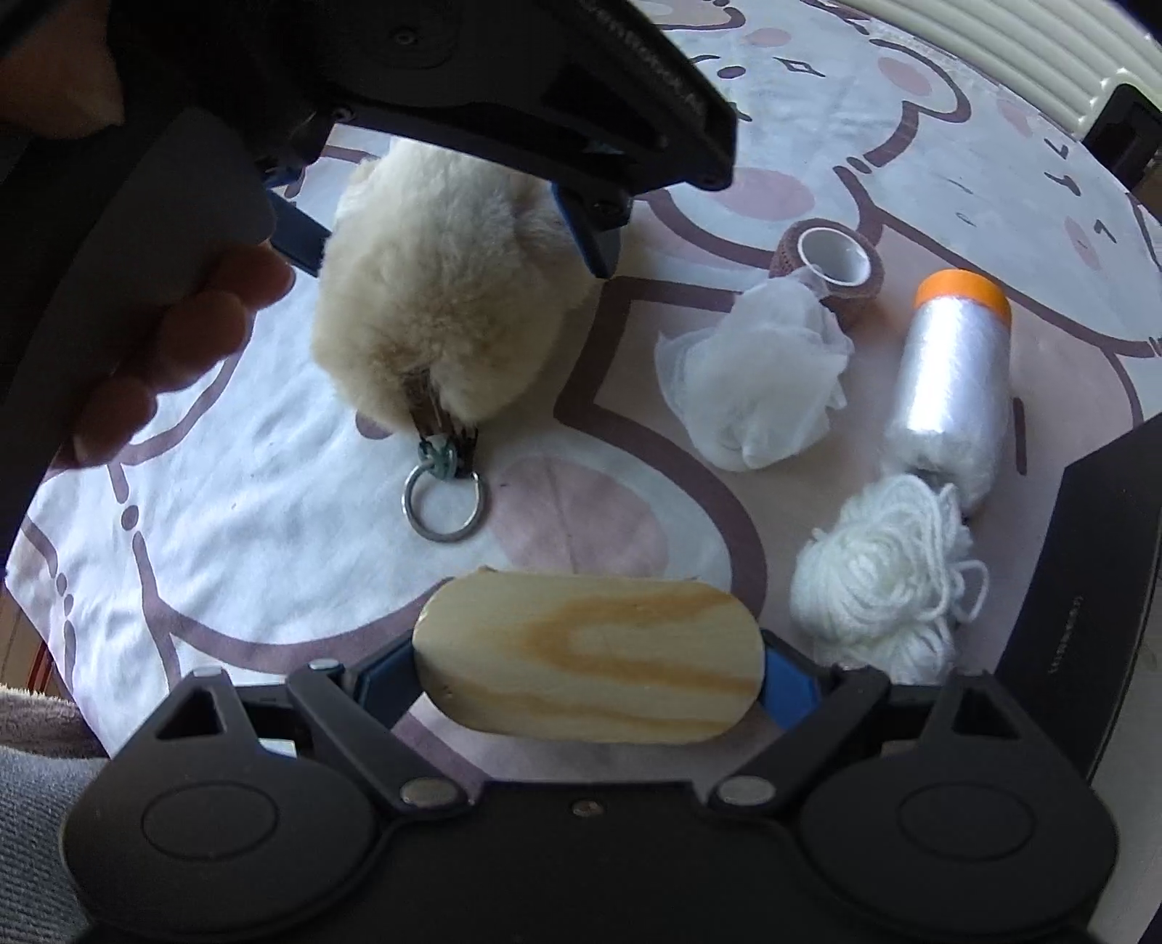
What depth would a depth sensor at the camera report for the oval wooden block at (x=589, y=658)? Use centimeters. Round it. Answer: 11
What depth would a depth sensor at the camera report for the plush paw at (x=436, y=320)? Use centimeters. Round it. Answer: 14
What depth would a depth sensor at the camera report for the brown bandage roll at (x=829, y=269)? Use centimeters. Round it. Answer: 18
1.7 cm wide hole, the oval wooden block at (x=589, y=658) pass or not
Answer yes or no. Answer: No
